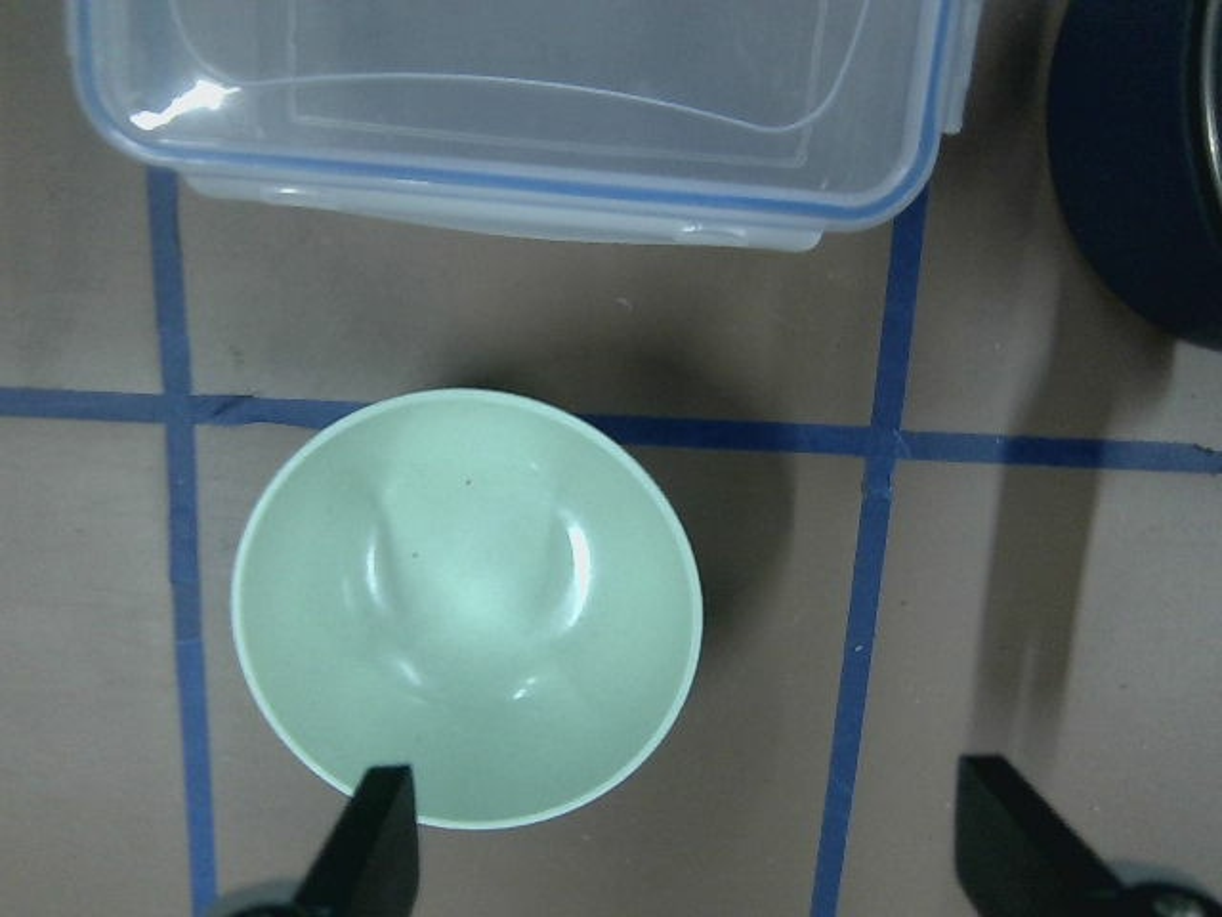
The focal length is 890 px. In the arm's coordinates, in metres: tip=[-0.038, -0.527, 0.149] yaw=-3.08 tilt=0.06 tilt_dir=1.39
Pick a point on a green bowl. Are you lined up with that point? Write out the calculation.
Green bowl: at (468, 583)
Spot straight below the gripper: (660, 593)
Offset right in the picture ≈ -0.065 m
Offset up in the picture ≈ -0.007 m
Picture right, in the arm's axes = (cos(yaw), sin(yaw)) = (cos(-3.08), sin(-3.08)) = (-0.998, -0.062)
Picture up, in the arm's axes = (-sin(yaw), cos(yaw)) = (0.062, -0.998)
Move = offset right × picture right + offset up × picture up = -0.065 × (-0.998, -0.062) + (-0.007) × (0.062, -0.998) = (0.064, 0.011) m
New position = tip + move = (-0.038, -0.527) + (0.064, 0.011) = (0.026, -0.516) m
Length of the move = √(0.064² + 0.011²) = 0.065 m
Lined up (within 0.02 m)? 0.065 ≥ 0.02, so no
